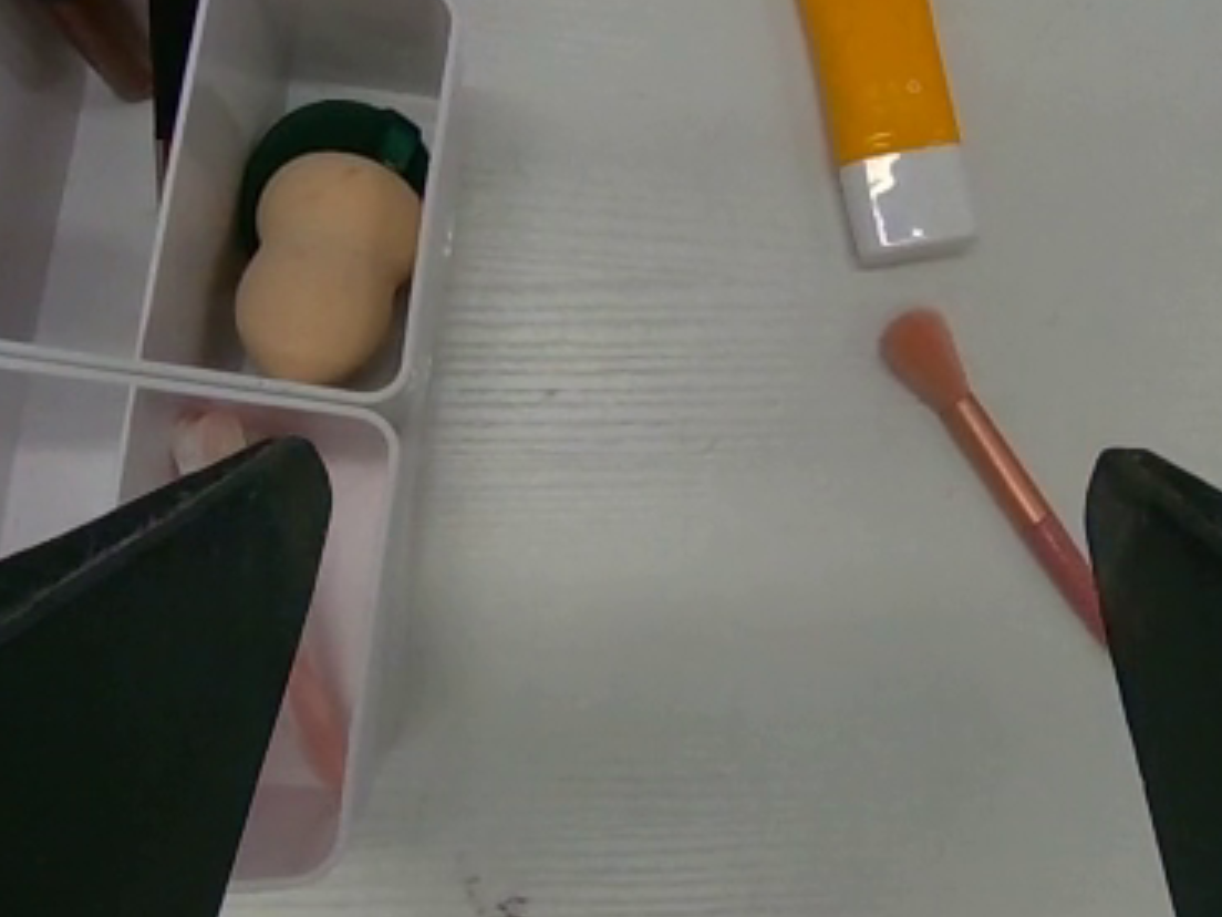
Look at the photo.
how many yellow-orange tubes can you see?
there is one yellow-orange tube.
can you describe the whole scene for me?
a pale, wood-textured tabletop has a white divided organizer on the left, with a beige hourglass-shaped sponge and a dark green round item in one compartment and pinkish things in another. on the right are a yellow-orange tube with a white cap and a pink makeup brush with a coppery section. two dark gripper fingers reach in from the left and right edges.
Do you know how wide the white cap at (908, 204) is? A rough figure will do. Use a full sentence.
The physical width of the white cap at (908, 204) comes out to 3cm.
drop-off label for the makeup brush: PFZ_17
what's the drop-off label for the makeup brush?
PFZ_17
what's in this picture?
a makeup brush and a yellow-orange tube lie on a pale surface beside a divided organizer holding a beige sponge and other items, with dark gripper fingers at the sides.
